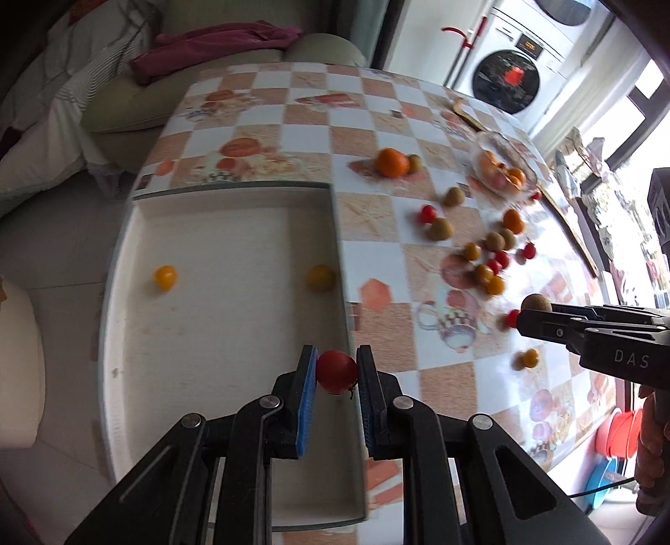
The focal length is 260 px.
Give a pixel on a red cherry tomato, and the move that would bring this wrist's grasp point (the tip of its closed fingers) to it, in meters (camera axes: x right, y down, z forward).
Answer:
[336,372], offset (0.000, 0.003, -0.021)

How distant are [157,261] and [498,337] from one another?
363 mm

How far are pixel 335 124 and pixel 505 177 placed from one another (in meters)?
0.25

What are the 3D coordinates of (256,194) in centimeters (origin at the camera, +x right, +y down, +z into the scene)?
(-7.8, -8.8, 23.1)

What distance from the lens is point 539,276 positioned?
0.28m

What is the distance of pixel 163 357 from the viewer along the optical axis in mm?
178

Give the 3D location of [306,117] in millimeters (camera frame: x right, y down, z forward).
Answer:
(-44, -242, 313)

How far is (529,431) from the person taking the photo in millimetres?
203

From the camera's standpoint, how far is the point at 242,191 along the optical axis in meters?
0.22

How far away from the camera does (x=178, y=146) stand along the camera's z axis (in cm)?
26.5

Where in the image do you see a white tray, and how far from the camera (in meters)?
[201,318], 0.196 meters

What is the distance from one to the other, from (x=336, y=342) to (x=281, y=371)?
0.05 meters

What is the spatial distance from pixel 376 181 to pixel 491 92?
5.491 ft

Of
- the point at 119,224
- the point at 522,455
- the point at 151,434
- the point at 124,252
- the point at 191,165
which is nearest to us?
the point at 522,455

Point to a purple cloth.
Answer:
(209, 46)

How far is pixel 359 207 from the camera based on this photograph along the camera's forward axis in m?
0.27

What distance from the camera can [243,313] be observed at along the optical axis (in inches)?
8.04

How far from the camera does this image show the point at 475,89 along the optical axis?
40.39 inches

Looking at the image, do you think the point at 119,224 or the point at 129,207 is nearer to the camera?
the point at 129,207

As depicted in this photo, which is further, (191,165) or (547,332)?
(191,165)

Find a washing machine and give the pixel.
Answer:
(509,79)
